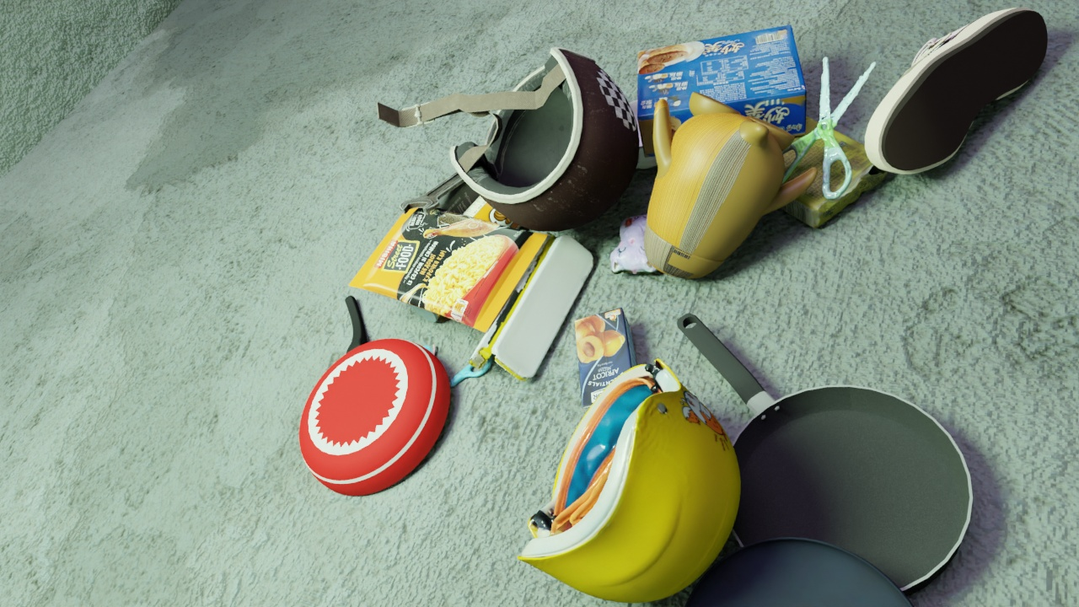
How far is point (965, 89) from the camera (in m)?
0.867
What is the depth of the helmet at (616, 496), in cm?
69.9
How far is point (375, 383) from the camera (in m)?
0.989
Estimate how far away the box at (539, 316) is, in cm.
99.0
